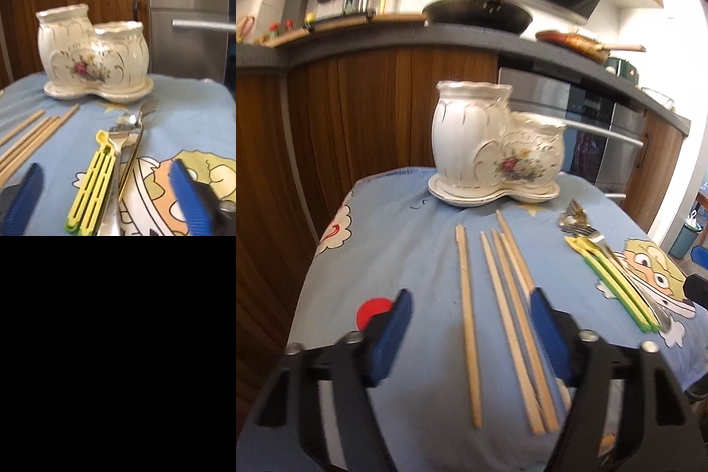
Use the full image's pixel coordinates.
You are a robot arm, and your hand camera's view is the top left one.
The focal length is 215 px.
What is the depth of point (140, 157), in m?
0.225
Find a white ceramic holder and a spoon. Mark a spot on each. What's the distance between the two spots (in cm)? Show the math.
White ceramic holder: at (89, 54), depth ≈ 30.1 cm
Spoon: at (107, 228), depth ≈ 14.7 cm
Offset across the image ≈ 17.3 cm
Depth offset = 30.1 - 14.7 = 15.4 cm
Distance = sqrt(offset across the image^2 + depth offset^2) = sqrt(17.3^2 + 15.4^2) = 23.2 cm
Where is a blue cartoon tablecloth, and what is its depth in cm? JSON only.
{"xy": [194, 117], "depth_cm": 28.2}
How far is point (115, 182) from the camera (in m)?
0.188
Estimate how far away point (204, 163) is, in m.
0.203
